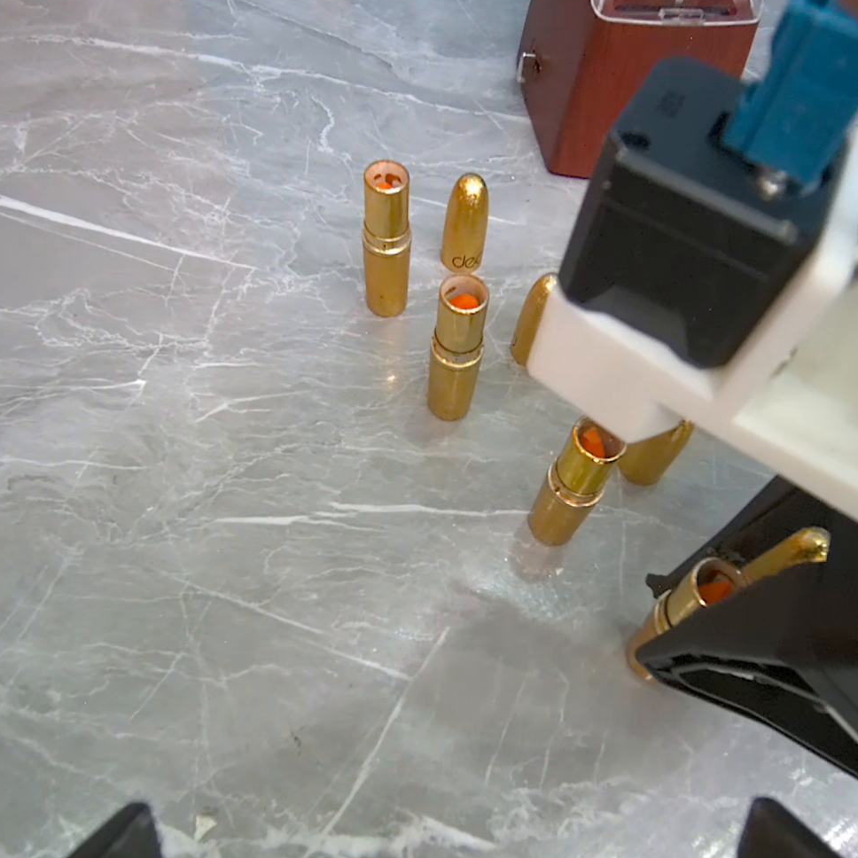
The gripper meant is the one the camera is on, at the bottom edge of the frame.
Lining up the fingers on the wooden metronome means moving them 0.066 metres to the right and 0.142 metres up.
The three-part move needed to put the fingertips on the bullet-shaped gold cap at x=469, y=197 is 0.006 metres to the right, 0.079 metres up and 0.210 metres forward.
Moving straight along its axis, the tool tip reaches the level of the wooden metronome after 0.254 metres.
